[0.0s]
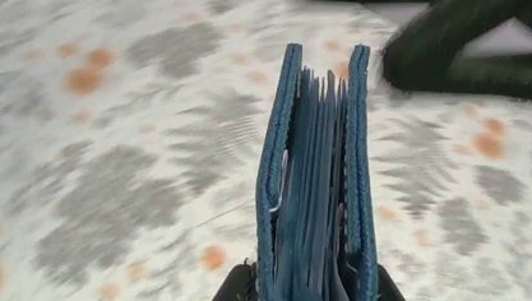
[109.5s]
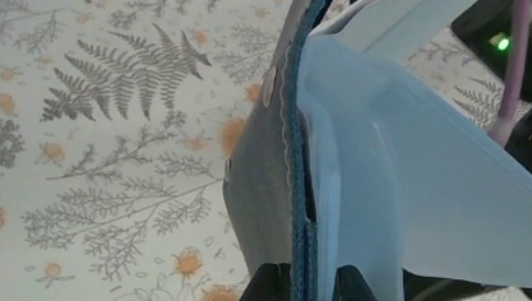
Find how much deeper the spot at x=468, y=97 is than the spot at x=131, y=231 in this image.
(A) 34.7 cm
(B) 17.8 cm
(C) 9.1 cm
B
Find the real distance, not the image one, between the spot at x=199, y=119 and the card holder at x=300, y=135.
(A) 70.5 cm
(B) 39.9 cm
B
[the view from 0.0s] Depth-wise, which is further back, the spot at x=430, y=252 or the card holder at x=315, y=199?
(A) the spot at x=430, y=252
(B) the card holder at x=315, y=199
A
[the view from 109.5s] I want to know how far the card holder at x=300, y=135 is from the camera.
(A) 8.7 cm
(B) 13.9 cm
A
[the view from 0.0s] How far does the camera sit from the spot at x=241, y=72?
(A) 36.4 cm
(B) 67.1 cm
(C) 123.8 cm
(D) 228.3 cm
B
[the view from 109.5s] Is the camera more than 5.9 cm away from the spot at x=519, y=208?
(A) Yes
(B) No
A
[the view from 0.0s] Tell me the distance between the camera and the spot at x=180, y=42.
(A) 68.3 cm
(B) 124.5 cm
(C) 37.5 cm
A
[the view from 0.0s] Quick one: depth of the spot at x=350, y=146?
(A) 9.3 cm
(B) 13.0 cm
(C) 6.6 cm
A
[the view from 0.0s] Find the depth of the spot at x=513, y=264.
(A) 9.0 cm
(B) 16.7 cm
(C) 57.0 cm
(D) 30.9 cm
C
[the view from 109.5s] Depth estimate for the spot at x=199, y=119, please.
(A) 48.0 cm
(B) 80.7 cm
A
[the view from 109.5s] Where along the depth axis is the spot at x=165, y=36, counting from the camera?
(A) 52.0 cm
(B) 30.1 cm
A
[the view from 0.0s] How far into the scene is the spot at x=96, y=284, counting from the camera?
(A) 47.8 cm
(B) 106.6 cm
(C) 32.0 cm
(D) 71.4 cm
A
